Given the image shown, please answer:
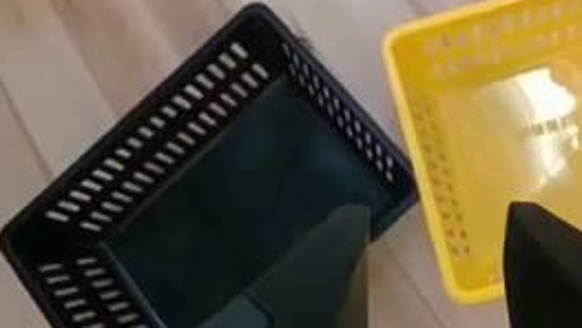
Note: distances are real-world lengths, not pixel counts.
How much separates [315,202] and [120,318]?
0.336ft

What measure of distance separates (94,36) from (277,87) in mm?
108

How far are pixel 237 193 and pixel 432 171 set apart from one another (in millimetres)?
107

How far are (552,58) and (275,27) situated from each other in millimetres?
131

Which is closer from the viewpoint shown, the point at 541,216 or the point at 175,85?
the point at 541,216

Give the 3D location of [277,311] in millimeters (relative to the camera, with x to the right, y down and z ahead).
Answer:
(-1, 14, 73)

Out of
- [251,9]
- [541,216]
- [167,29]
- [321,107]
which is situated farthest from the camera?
[167,29]

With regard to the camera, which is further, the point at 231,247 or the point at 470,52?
the point at 231,247

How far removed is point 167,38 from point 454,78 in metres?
0.153

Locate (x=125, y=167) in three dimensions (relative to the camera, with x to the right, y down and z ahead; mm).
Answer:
(-75, 1, 341)

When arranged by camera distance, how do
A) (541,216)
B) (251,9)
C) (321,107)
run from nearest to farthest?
(541,216), (251,9), (321,107)

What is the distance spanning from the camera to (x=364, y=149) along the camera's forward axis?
33.2 centimetres

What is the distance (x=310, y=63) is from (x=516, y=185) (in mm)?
111

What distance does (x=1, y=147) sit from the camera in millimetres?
398

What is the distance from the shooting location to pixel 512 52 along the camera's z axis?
32.0cm

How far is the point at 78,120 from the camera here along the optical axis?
1.275 feet

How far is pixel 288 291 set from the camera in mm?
77

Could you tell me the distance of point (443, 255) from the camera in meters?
0.269

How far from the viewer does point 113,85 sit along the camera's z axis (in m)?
0.387

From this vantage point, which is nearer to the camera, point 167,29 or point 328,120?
point 328,120

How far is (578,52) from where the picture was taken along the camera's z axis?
324mm

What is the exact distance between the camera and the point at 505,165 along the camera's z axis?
326mm

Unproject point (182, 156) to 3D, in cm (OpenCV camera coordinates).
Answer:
(-5.2, -0.4, 36.2)
